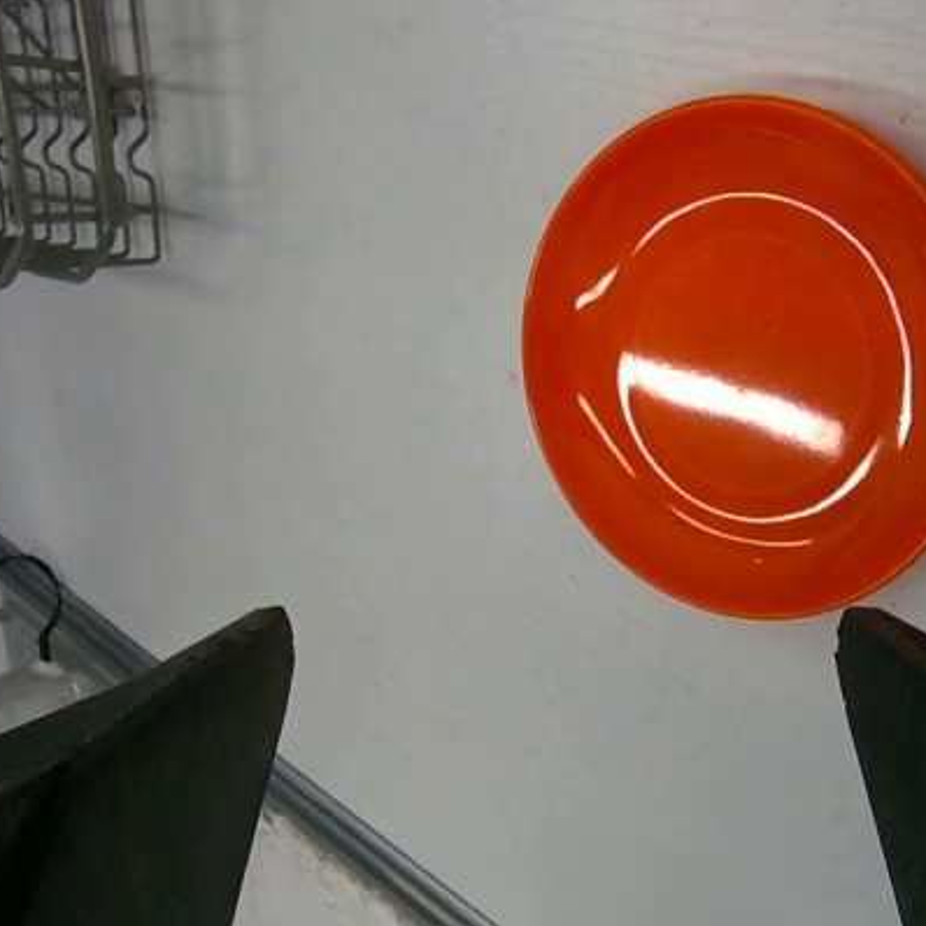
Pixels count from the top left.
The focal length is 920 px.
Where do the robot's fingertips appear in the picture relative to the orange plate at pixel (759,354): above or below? Below
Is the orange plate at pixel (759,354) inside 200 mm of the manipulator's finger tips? Yes
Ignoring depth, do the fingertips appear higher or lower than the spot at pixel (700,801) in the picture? Higher
